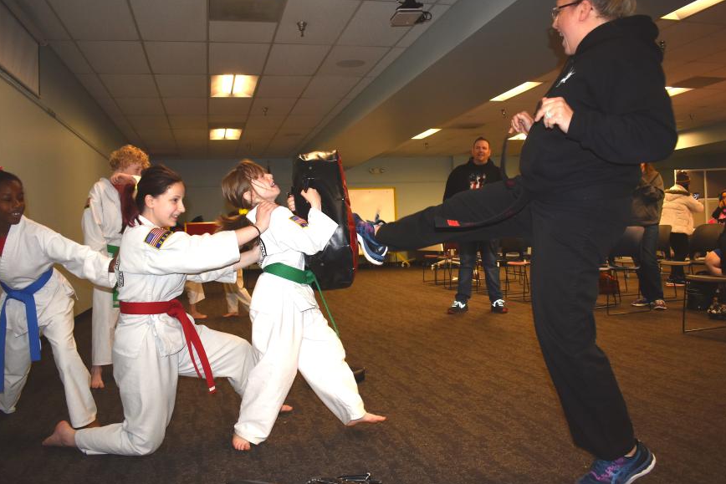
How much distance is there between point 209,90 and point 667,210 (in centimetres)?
666

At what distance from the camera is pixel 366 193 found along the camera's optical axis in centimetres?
1510

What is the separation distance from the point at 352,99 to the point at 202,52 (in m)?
3.07

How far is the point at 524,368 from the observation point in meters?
3.47

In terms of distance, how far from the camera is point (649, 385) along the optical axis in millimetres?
3012

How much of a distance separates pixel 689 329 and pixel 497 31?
3.03 meters

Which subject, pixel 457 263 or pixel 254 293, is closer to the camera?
pixel 254 293

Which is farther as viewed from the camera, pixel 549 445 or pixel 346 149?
pixel 346 149

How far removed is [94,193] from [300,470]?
7.95 feet

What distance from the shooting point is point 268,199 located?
2.39 m

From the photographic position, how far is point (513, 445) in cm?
223

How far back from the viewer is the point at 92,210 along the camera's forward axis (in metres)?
3.42

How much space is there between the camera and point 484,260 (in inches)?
221

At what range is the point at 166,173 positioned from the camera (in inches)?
87.1

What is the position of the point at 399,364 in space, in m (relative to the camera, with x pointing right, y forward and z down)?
(0.25, 3.67, 0.85)

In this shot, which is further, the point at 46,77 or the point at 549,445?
the point at 46,77

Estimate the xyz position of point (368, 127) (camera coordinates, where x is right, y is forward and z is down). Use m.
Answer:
(0.09, 8.80, -1.91)

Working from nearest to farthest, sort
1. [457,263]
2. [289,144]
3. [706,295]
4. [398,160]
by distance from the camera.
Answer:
[706,295]
[457,263]
[289,144]
[398,160]

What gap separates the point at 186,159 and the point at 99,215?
37.6 feet

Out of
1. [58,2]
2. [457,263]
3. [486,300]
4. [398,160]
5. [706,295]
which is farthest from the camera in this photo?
[398,160]

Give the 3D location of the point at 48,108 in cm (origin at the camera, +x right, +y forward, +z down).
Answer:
(-329, 546, -140)

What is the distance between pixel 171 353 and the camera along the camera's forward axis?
2128 mm

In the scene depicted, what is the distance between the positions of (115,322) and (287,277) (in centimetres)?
188
